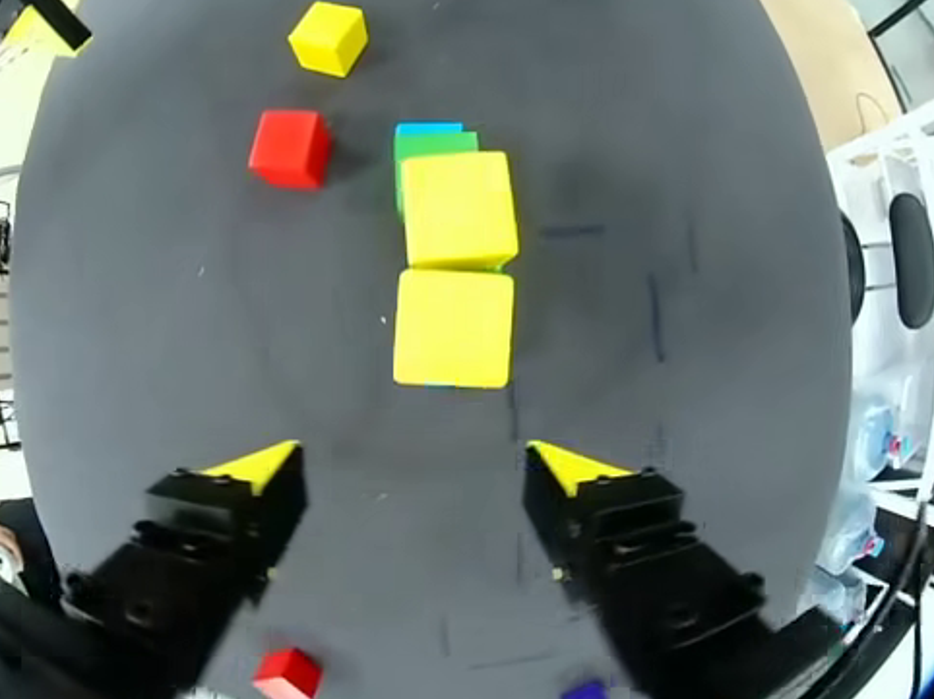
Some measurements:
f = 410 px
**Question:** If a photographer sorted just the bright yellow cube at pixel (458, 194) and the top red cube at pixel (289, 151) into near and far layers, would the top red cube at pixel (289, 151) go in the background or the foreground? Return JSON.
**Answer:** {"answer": "the background"}

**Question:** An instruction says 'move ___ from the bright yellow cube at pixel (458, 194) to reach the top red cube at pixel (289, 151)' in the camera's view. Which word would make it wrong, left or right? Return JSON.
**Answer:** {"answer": "right"}

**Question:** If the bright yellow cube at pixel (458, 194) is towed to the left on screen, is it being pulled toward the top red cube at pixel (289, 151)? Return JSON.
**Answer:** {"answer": "yes"}

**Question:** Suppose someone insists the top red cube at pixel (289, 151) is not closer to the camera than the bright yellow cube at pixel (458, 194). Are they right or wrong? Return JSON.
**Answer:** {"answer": "right"}

